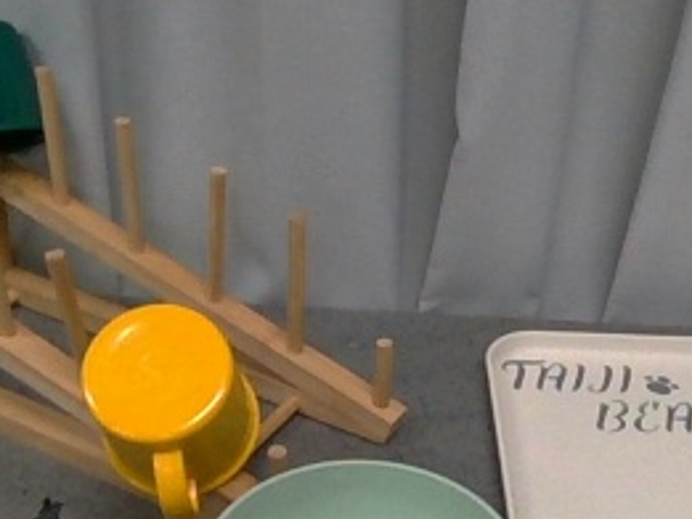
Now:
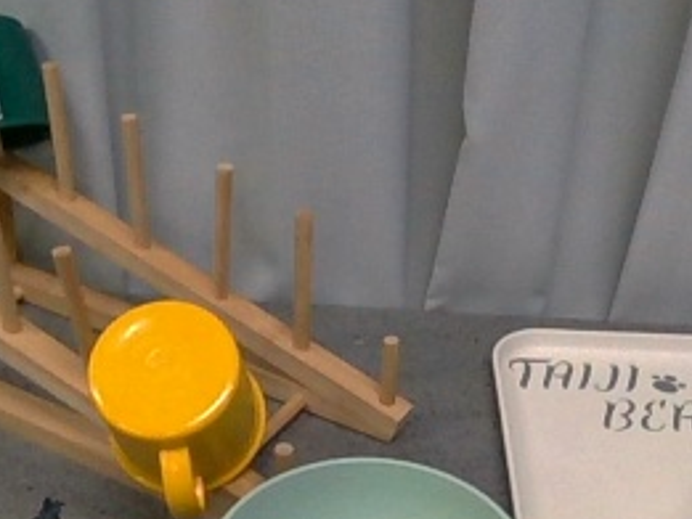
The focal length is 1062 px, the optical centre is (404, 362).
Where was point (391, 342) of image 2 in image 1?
[384, 345]
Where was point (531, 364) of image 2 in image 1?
[525, 365]
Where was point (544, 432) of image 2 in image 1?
[538, 434]
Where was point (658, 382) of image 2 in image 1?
[652, 383]
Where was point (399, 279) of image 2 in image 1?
[392, 281]
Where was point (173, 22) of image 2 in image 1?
[166, 26]
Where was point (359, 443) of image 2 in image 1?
[353, 445]
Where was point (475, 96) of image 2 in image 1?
[468, 99]
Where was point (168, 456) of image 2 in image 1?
[161, 459]
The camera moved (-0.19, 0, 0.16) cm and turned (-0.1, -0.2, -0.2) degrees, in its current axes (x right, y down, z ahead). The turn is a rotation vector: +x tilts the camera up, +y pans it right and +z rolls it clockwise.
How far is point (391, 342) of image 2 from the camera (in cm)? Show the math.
Match in image 1: (384, 345)
Lens distortion: small
With the camera's turn undone = (384, 345) rotated by (0.1, 0.2, 0.2) degrees = (388, 343)
Parallax in x = 388 - 391 = -3 px, too small to triangulate
Estimated depth ≈ 58.6 cm
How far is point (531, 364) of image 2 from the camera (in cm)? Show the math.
Match in image 1: (525, 365)
Lens distortion: small
With the camera's turn undone = (525, 365) rotated by (0.1, 0.2, 0.2) degrees = (529, 364)
Parallax in x = 529 - 531 = -2 px, too small to triangulate
Estimated depth ≈ 68.1 cm
